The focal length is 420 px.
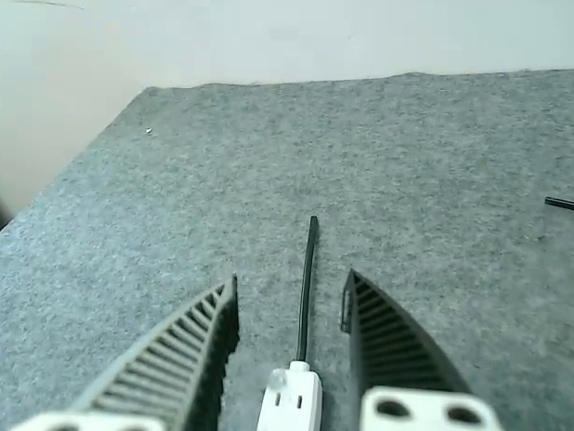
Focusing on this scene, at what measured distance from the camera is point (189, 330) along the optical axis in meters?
0.101

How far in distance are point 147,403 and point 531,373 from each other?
0.715 ft

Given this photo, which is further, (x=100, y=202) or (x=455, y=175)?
(x=100, y=202)

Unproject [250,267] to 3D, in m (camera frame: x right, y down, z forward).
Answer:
(-0.028, 0.040, 0.321)

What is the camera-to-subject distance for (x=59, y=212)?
0.438m

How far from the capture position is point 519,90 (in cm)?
40.0

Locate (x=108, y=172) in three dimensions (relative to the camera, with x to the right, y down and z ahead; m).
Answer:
(-0.201, -0.049, 0.471)

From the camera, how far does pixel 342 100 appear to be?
1.517 feet

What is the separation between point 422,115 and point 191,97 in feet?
0.993

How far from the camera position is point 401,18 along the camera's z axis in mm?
428

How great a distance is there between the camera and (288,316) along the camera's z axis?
28.3 cm

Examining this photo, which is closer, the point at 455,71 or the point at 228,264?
the point at 228,264

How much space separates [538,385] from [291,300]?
0.149 m

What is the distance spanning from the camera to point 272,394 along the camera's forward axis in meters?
0.229

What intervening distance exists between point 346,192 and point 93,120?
539 millimetres

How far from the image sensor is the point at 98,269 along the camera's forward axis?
0.360 m

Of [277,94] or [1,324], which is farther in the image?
[277,94]
